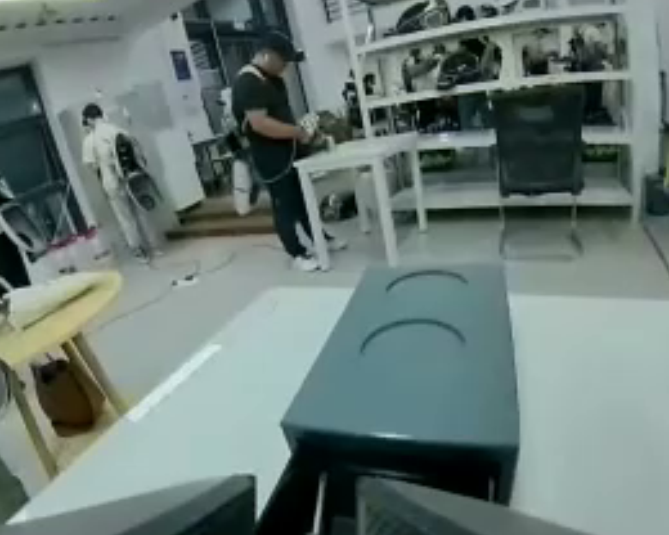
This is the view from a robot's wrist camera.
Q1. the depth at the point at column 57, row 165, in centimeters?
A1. Approximately 396.7 centimeters.

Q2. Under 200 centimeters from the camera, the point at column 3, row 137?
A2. no

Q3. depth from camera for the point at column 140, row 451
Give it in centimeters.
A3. I'd estimate 33.3 centimeters.

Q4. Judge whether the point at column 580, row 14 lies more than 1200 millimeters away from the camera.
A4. yes

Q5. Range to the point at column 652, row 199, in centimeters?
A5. I'd estimate 244.1 centimeters.

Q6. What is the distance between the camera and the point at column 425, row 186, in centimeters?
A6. Somewhere near 338.0 centimeters.

